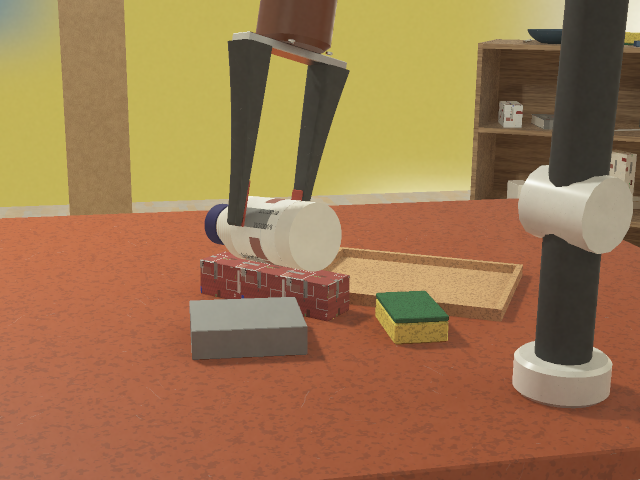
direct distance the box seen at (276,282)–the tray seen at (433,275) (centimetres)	24.3
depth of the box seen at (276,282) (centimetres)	108.9
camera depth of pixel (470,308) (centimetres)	107.6
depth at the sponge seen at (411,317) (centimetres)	99.0
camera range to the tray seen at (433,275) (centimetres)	123.1
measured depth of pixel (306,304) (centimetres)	107.3
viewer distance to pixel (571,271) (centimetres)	83.0
